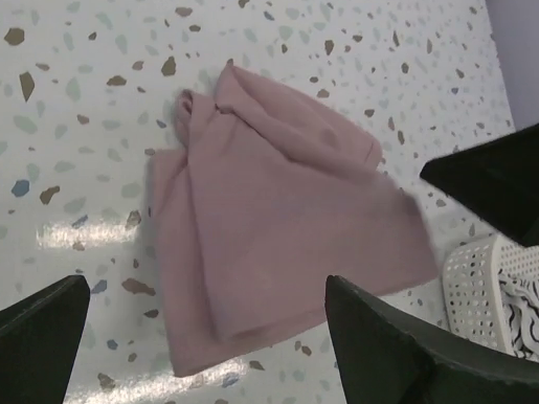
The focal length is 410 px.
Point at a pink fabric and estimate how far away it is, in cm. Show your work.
Location: (273, 202)
Opposite edges: (217, 80), (309, 326)
Size in pixels = √((309 - 217)² + (326 - 80)²) = 263 px
Physical size ≈ 26.6 cm
Distance = focal length · physical size / size in pixels = 410 · 26.6 / 263 = 41.5 cm
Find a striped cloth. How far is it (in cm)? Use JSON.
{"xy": [529, 298], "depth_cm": 54.5}
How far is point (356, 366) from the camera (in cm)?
11.4
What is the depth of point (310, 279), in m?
0.40
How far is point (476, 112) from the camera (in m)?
0.65
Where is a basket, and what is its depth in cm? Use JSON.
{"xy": [473, 298], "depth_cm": 48.0}
